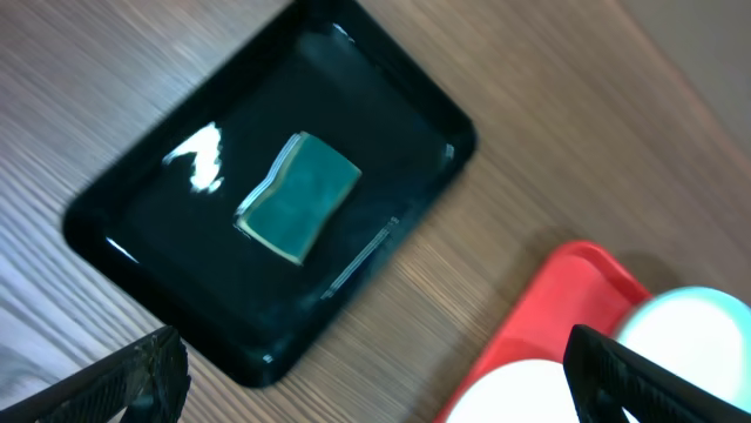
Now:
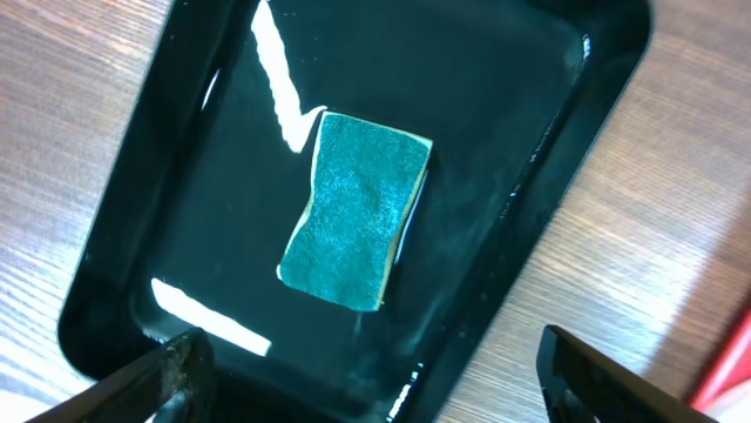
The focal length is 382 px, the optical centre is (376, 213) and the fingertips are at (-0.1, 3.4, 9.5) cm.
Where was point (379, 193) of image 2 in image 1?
[323, 188]
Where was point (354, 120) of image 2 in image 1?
[323, 143]
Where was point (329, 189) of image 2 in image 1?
[293, 177]
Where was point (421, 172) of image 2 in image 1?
[350, 185]
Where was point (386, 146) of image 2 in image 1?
[336, 163]
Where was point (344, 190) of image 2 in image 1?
[302, 180]
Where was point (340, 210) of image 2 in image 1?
[296, 192]
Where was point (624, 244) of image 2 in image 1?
[449, 268]
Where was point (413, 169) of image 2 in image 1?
[346, 182]
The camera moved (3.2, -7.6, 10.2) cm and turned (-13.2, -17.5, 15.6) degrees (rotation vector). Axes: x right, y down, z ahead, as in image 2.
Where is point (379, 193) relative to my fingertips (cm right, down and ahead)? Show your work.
Same point in image 1: (323, 188)
Lens distortion: small
With the camera's turn undone = (323, 188) rotated by (13.2, 17.5, -15.6) degrees = (422, 97)
Parallax in y = 97 - 193 = -96 px
Pixels from centre = 97 - 213 = -116 px
Depth = (focal length · move down - pixels from centre · move ahead) / parallax = (382 · (-7.6) - (-116) · 10.2) / (-96) = (-2903.2 - (-1183.2)) / (-96) = -1720 / (-96) = 17.9 cm
Right of the camera = (x - centre x) · depth / focal length = (379 - 376) · 17.9 / 382 = 0.1 cm
Down from the camera = (y - centre y) · depth / focal length = (193 - 213) · 17.9 / 382 = -0.9 cm
Offset = (right, down, depth) - fingertips = (0.1, -0.9, 17.9) - (-0.1, 3.4, 9.5) = (0.2, -4.3, 8.4) cm
Would closing now pinch that exact spot? no
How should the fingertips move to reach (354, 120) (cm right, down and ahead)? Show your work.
Same point in image 1: (323, 143)
Lens distortion: small
With the camera's turn undone = (323, 143) rotated by (13.2, 17.5, -15.6) degrees = (409, 49)
Parallax in y = 49 - 120 = -71 px
Pixels from centre = 49 - 213 = -164 px
Depth = (focal length · move down - pixels from centre · move ahead) / parallax = (382 · (-7.6) - (-164) · 10.2) / (-71) = (-2903.2 - (-1672.8)) / (-71) = -1230.4 / (-71) = 17.3 cm
Right of the camera = (x - centre x) · depth / focal length = (354 - 376) · 17.3 / 382 = -1.0 cm
Down from the camera = (y - centre y) · depth / focal length = (120 - 213) · 17.3 / 382 = -4.2 cm
Offset = (right, down, depth) - fingertips = (-1.0, -4.2, 17.3) - (-0.1, 3.4, 9.5) = (-0.9, -7.6, 7.8) cm
Would closing now pinch that exact spot? no
